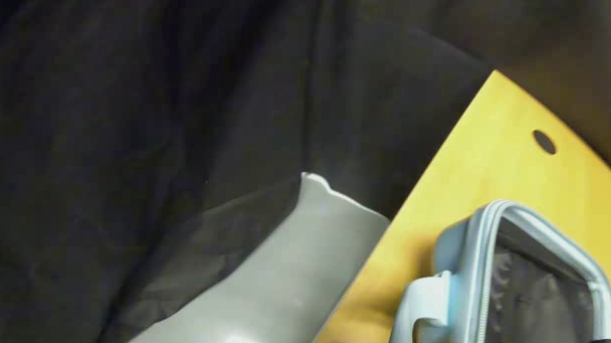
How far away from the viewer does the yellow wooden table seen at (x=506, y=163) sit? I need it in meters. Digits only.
0.35

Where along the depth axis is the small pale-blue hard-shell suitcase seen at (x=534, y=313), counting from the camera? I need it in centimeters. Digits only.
19

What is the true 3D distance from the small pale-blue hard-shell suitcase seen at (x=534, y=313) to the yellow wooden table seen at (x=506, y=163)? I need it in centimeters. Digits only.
23

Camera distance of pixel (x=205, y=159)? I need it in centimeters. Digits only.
60

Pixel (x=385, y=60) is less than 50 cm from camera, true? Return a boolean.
false

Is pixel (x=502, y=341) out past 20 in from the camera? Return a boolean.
false

